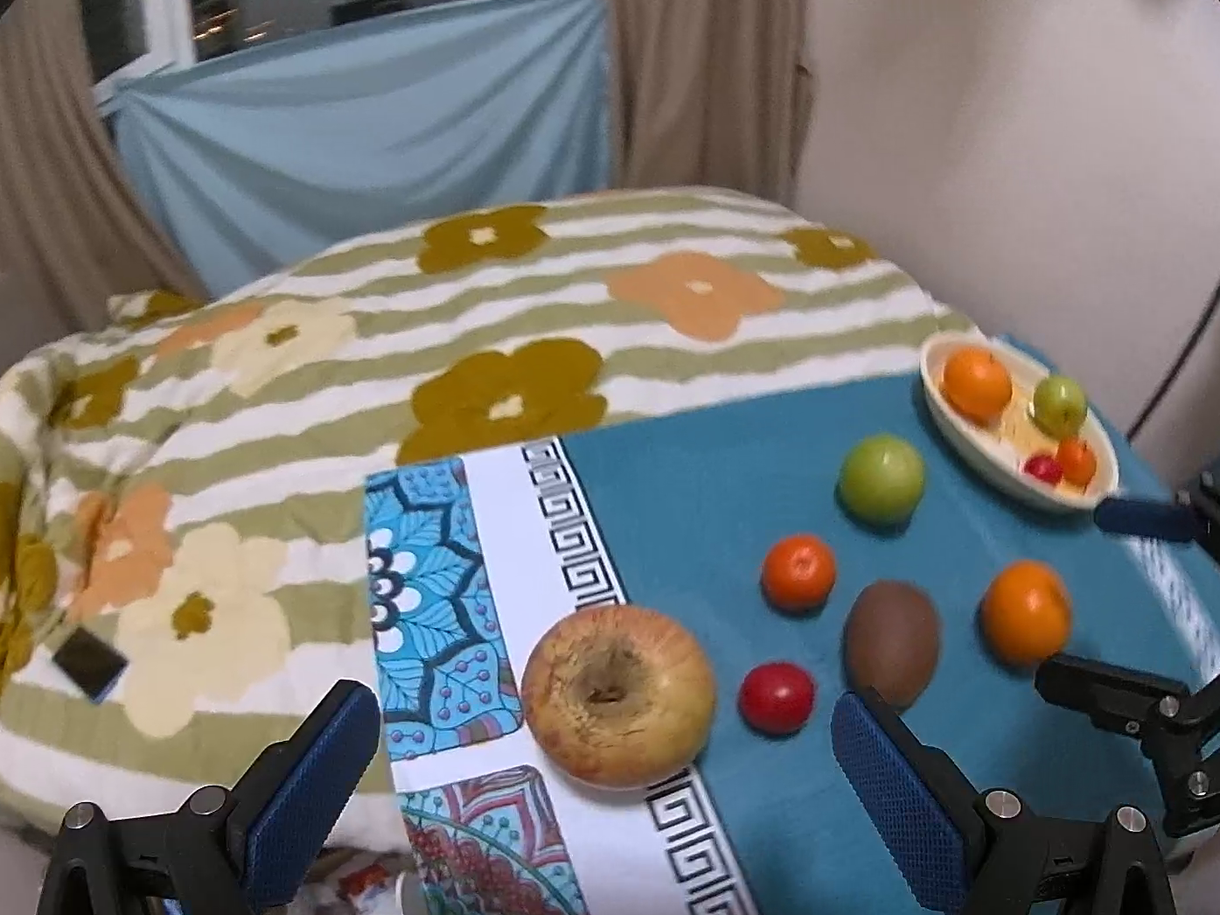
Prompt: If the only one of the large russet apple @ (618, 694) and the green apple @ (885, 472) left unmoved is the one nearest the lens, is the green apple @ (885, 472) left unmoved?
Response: No

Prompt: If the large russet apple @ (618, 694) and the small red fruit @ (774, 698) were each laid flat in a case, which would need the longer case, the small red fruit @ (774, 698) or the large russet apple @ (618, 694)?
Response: The large russet apple

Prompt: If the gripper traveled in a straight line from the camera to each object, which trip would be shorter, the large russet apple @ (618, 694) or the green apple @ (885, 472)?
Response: The large russet apple

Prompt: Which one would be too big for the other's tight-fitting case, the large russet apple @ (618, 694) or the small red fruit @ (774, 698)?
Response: The large russet apple

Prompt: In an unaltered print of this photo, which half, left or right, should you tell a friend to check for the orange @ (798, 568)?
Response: Right

